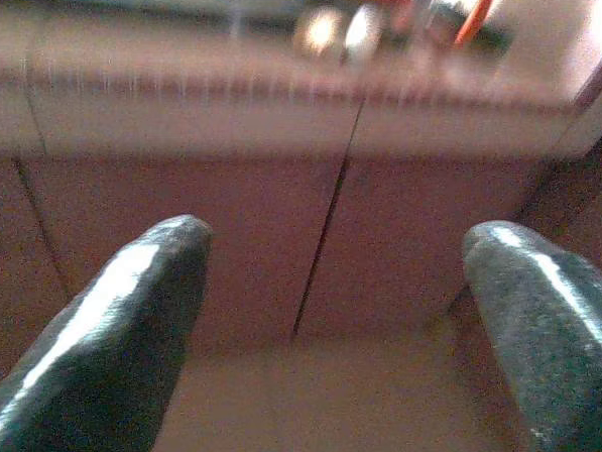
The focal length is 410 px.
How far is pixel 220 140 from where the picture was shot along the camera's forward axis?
1.305 feet

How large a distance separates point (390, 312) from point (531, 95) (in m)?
0.503

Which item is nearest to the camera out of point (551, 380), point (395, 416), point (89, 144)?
point (551, 380)

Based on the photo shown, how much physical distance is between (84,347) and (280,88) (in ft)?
1.166

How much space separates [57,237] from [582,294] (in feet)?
1.804

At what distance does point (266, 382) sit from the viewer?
0.857 metres

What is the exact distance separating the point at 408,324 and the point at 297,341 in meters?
0.248

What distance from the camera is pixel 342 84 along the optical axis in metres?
0.402

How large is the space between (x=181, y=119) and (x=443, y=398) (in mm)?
796

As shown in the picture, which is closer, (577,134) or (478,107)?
(478,107)

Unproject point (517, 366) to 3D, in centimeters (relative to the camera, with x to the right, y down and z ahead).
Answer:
(4.1, 2.7, 7.6)

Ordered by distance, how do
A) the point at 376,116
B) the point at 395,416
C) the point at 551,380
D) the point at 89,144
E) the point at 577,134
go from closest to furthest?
the point at 551,380
the point at 89,144
the point at 376,116
the point at 577,134
the point at 395,416

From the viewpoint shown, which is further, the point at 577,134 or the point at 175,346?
the point at 577,134

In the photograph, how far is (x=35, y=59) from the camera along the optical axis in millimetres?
333

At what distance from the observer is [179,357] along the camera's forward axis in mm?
78

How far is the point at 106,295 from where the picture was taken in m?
0.065

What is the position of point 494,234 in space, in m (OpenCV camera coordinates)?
(0.044, 0.002, 0.091)

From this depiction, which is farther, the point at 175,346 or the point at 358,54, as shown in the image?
the point at 358,54

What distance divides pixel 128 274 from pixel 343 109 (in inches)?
14.71

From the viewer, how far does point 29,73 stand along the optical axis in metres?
0.324

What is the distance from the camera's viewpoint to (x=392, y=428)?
818mm

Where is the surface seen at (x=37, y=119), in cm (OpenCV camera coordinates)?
(-22.5, -9.1, 34.5)

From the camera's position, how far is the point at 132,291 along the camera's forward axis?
0.065 metres
